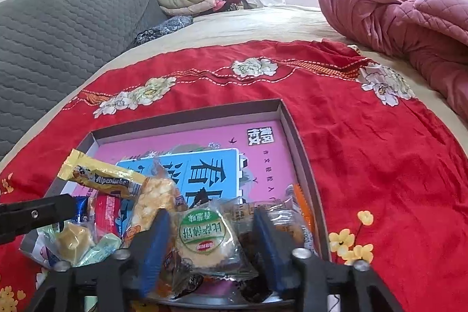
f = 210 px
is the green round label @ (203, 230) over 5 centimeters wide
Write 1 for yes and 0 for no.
0
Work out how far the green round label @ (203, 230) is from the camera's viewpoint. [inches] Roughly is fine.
Approximately 4 inches.
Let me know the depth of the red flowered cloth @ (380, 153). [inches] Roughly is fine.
Roughly 7 inches from the viewpoint.
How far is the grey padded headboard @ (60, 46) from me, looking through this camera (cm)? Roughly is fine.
That's 63 centimeters.
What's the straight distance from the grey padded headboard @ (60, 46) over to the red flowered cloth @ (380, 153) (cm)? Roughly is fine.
Straight line: 107 centimeters.
